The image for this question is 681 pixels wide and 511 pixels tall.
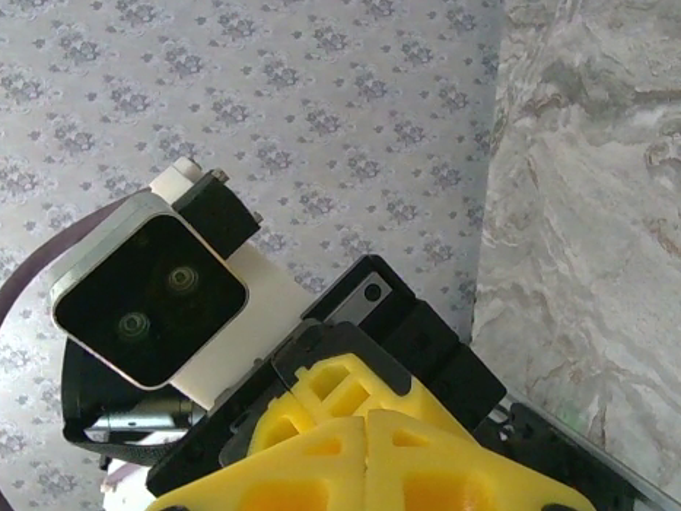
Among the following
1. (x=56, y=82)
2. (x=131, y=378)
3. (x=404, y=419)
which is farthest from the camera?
(x=56, y=82)

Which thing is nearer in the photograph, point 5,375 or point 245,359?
point 245,359

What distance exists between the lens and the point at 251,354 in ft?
0.524

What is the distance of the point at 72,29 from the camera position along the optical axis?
696 millimetres

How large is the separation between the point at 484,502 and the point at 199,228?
4.09 inches

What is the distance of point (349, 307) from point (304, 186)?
63.2 cm

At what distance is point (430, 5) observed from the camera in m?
0.793

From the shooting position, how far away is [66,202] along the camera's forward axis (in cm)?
72.6

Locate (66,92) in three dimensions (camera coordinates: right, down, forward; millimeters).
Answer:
(-341, -203, 706)

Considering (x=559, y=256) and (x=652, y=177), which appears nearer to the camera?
(x=652, y=177)

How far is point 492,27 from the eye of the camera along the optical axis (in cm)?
81.7

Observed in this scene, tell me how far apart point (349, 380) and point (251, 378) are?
0.112ft

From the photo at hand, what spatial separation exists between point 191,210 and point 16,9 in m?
0.697

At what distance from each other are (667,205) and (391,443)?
1.546 ft

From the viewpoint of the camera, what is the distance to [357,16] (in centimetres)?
77.2

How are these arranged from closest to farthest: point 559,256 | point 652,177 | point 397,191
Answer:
point 652,177, point 559,256, point 397,191

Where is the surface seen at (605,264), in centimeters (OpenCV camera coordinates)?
(25.5, 0.9, 53.8)

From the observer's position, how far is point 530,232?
66.8 cm

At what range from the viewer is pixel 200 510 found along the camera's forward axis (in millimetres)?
66

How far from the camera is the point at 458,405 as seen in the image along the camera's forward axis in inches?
6.91

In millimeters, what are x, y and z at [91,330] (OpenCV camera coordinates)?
(-58, 17, 136)

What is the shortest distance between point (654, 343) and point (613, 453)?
117mm

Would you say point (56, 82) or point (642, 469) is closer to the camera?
point (642, 469)
